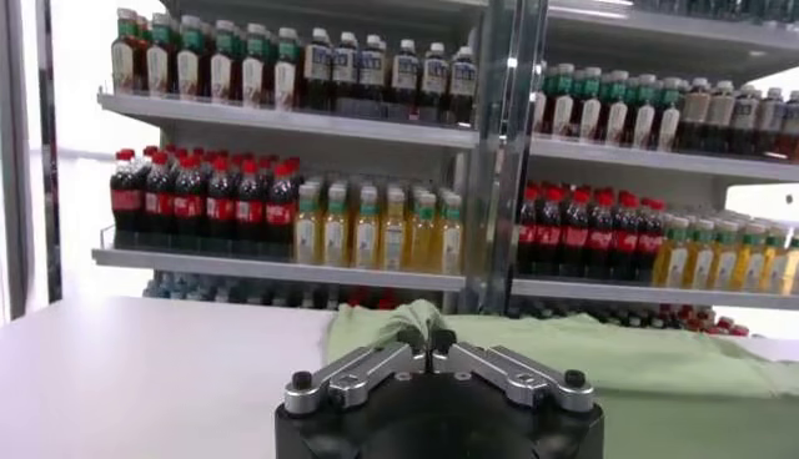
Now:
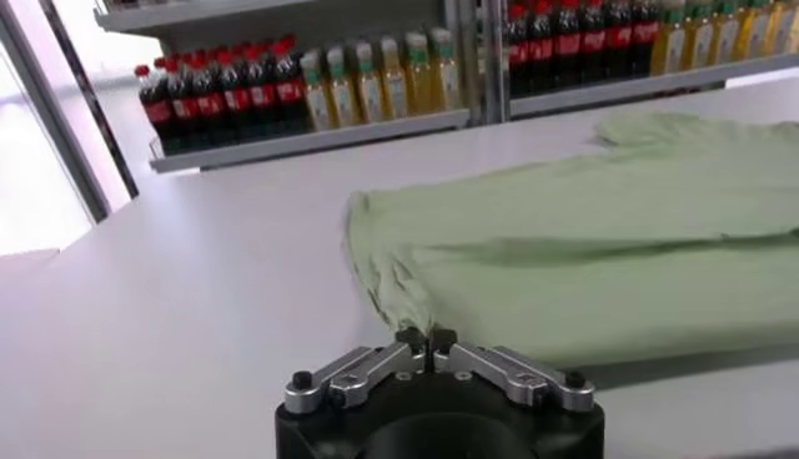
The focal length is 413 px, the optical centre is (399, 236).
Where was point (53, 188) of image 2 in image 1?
out of view
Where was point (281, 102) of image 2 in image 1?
[266, 223]
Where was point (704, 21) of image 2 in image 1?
[705, 246]
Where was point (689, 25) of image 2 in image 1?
[691, 246]
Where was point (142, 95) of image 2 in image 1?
[115, 178]
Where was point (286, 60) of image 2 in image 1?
[285, 182]
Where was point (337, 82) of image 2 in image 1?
[332, 218]
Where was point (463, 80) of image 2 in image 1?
[463, 247]
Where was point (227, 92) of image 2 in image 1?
[211, 199]
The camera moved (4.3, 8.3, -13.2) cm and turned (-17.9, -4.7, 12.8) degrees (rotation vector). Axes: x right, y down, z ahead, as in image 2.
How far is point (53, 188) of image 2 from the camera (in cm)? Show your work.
In image 1: out of view, so can't triangulate
Estimated depth ≈ 183.4 cm
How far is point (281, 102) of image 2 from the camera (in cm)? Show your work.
In image 1: (266, 223)
Lens distortion: small
Corrected for the turn = (266, 223) rotated by (17.9, 4.7, -12.8) degrees = (283, 119)
Disparity in y = 119 - 102 = 17 px
Pixels from centre = 119 - 236 = -117 px
Depth = (focal length × move down - pixels from centre × move ahead) / disparity = (413 × 8.3 - (-117) × (-13.2)) / 17 = (3427.9 - 1544.4) / 17 = 1883.5 / 17 = 110.8 cm
